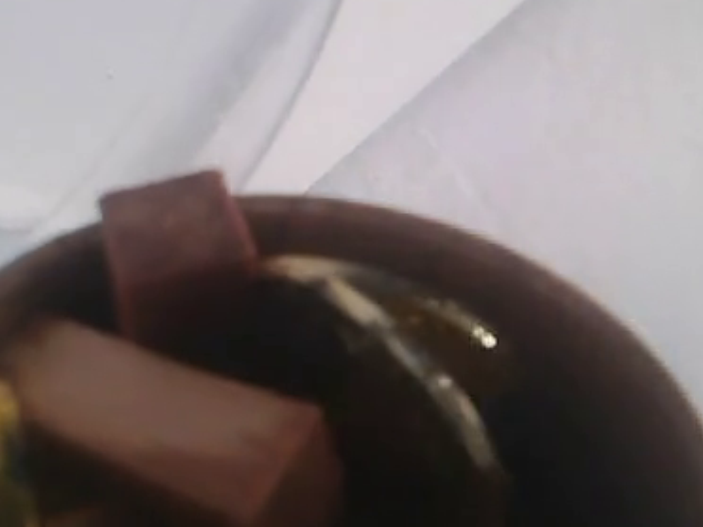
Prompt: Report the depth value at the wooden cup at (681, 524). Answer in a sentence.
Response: In this image, the depth of the wooden cup at (681, 524) is roughly 92 mm.

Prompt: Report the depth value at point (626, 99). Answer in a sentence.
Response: In this image, the depth of point (626, 99) is roughly 806 mm.

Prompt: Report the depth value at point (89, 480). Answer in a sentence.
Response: In this image, the depth of point (89, 480) is roughly 85 mm.

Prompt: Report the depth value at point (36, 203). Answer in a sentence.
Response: In this image, the depth of point (36, 203) is roughly 371 mm.

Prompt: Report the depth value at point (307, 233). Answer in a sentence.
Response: In this image, the depth of point (307, 233) is roughly 109 mm.

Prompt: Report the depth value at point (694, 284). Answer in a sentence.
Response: In this image, the depth of point (694, 284) is roughly 740 mm.

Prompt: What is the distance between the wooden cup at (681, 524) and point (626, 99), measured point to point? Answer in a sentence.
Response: Between the wooden cup at (681, 524) and point (626, 99), the distance is 757 mm.

